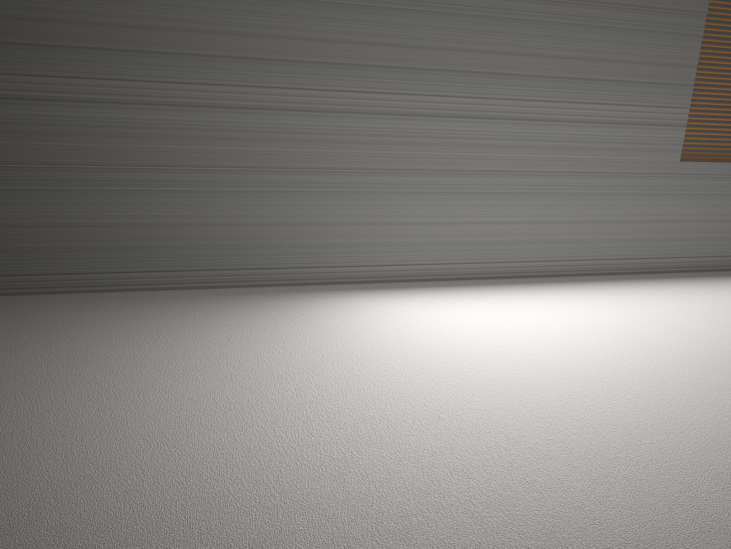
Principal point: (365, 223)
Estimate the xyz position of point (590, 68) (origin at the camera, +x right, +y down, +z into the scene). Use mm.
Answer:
(1163, -805, 3268)

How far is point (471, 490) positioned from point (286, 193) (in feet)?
5.61

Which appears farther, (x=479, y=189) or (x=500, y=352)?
(x=479, y=189)

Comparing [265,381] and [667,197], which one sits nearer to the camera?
[265,381]

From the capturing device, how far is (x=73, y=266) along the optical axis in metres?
2.85

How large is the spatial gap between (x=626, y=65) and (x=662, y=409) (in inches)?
74.5

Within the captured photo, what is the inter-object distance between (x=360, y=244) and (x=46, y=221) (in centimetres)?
144

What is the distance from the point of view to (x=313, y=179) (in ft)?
9.96

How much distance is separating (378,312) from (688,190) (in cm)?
204

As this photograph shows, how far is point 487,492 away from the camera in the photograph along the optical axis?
1.69m

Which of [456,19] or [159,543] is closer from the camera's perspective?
[159,543]

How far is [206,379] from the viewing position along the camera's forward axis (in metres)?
2.20

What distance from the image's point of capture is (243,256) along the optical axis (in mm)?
3042

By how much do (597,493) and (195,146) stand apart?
6.90 feet

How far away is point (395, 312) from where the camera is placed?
2.90 meters

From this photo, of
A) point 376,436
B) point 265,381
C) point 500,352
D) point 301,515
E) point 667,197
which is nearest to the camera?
point 301,515

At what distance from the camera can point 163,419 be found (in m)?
1.94

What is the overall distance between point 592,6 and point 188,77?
6.62 ft

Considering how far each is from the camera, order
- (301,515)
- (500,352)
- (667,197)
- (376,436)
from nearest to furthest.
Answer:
(301,515), (376,436), (500,352), (667,197)

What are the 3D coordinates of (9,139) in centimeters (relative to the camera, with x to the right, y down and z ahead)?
(-149, -36, 265)

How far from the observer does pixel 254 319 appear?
272 centimetres

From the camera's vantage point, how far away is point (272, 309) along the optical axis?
2834 millimetres

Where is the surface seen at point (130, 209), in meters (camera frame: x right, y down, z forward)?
(-1.06, -0.07, 2.85)
